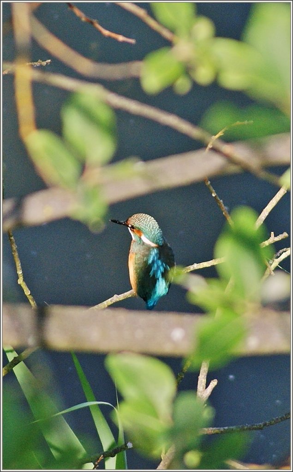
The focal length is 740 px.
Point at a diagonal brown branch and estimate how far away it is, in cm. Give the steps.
Position in the image: (80, 59)
Edges: (32, 33), (138, 76)
Size in the image = √((138 − 32)² + (76 − 33)²) = 114 px
Real size ≈ 14.1 cm
Distance from the camera = focal length × real size / size in the image = 740 × 14.1 / 114 = 91.5 cm
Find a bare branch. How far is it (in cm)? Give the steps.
Position in the image: (162, 120)
Edges: (7, 64), (277, 177)
Size in the image = √((277 − 7)² + (177 − 64)²) = 293 px
Real size ≈ 28.7 cm
Distance from the camera = focal length × real size / size in the image = 740 × 28.7 / 293 = 72.5 cm
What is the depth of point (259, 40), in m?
0.67
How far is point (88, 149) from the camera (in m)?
0.70
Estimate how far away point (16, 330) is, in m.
0.72
